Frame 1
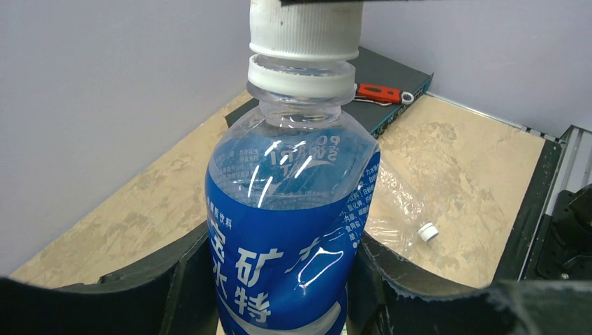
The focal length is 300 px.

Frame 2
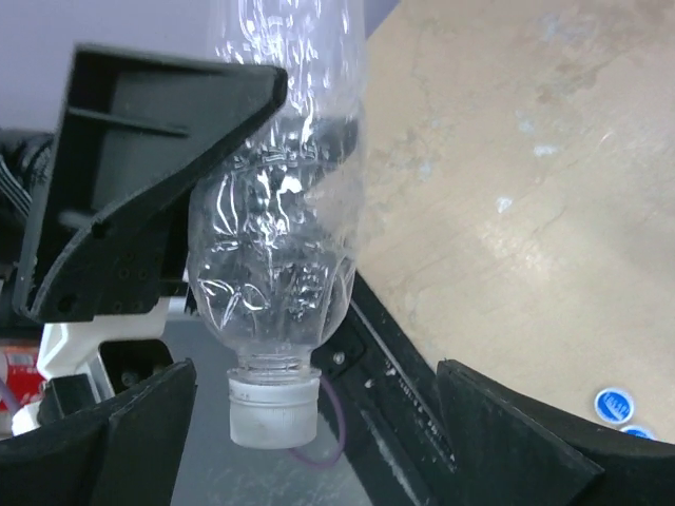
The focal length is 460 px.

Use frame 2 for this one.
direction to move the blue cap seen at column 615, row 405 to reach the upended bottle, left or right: left
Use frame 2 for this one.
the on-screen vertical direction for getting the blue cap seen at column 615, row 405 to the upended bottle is up
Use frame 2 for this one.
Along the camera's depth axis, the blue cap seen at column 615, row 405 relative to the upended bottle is farther.
